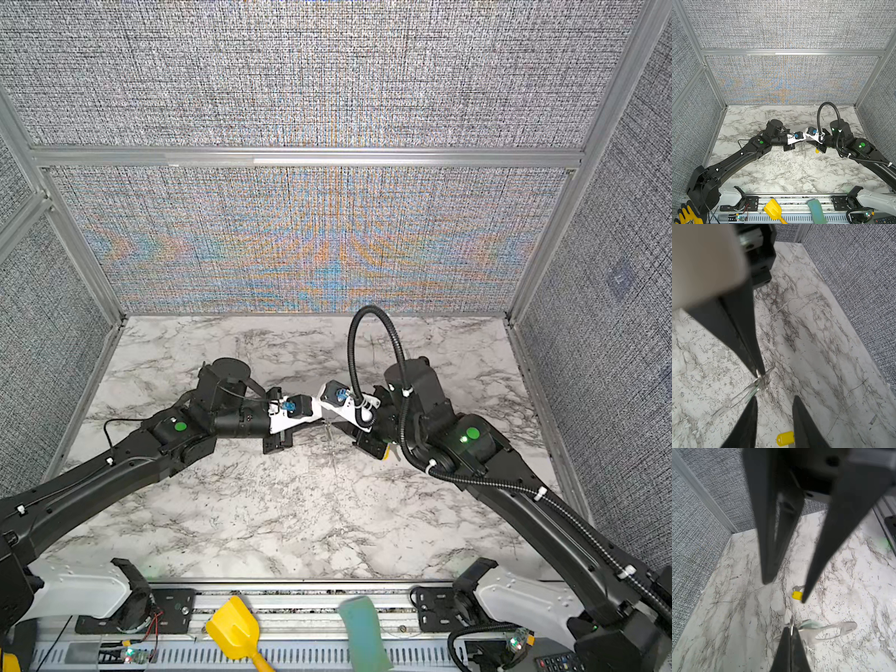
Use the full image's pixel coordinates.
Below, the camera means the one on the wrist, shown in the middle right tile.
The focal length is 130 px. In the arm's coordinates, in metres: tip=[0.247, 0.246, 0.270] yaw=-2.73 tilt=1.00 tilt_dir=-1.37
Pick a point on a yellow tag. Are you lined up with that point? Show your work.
Yellow tag: at (785, 437)
Spot straight below the gripper: (742, 405)
Gap right in the picture ≈ 0.109 m
Gap up in the picture ≈ -0.066 m
Picture right, in the arm's axes = (cos(yaw), sin(yaw)) = (cos(-2.73), sin(-2.73)) = (-0.916, -0.400)
Picture up, in the arm's axes = (-sin(yaw), cos(yaw)) = (0.400, -0.916)
Move = gap right * picture right + gap up * picture up = 0.109 * (-0.916, -0.400) + (-0.066) * (0.400, -0.916) = (-0.126, 0.017) m
Goal = tip + move = (0.247, 0.246) + (-0.126, 0.017) = (0.121, 0.263) m
Distance to move = sqrt((-0.126)^2 + 0.017^2) = 0.127 m
Lined up (within 0.02 m)? 0.127 >= 0.02, so no
